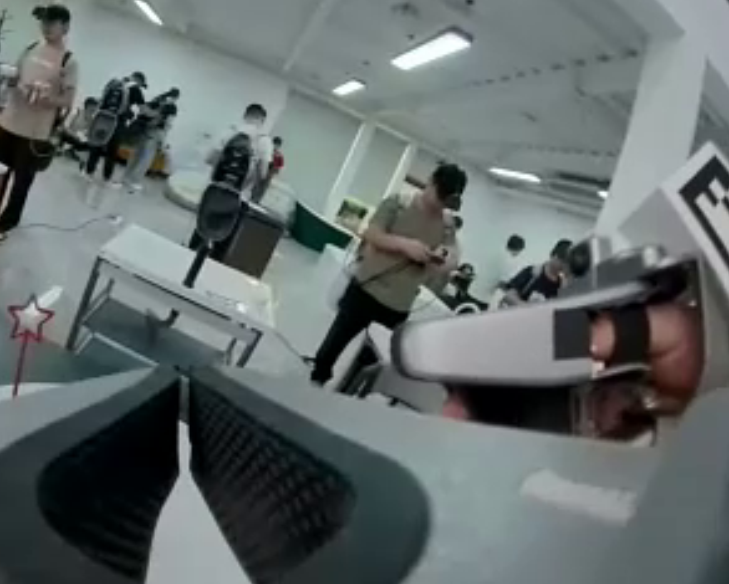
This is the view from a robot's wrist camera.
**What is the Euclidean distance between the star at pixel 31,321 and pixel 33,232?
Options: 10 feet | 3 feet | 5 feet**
10 feet

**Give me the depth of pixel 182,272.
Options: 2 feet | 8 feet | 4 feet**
4 feet

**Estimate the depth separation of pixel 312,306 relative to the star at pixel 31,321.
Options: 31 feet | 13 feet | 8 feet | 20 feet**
13 feet

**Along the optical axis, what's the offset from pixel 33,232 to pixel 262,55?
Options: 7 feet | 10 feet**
7 feet

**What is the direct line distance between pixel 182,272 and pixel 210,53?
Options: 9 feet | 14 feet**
14 feet

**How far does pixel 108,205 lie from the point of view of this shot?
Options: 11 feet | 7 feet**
11 feet

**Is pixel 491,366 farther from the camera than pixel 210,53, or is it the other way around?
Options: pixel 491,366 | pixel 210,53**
pixel 210,53

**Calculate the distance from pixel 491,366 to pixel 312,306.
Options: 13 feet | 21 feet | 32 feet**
13 feet

